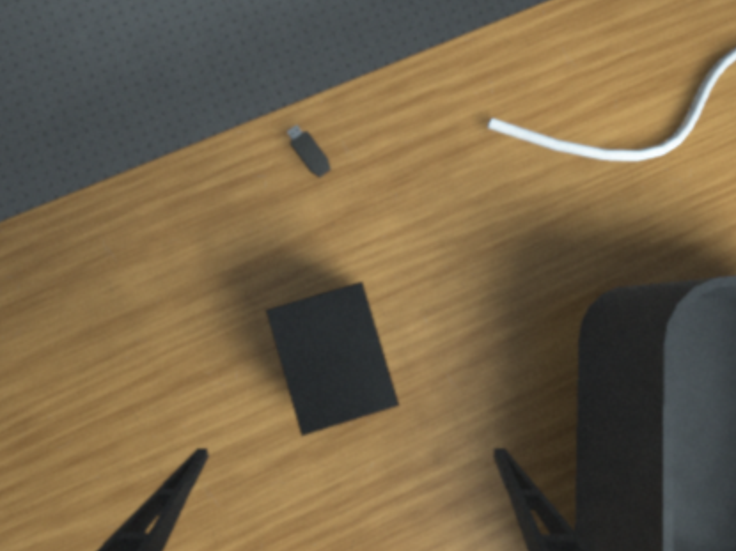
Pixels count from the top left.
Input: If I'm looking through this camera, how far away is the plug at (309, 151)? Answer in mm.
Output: 244
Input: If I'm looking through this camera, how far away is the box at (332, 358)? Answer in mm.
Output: 198
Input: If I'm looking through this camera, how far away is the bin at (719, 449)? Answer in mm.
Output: 242
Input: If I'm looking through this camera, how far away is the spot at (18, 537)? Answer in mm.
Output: 219
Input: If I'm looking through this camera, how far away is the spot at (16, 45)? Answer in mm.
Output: 873
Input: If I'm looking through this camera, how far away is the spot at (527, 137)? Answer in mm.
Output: 253
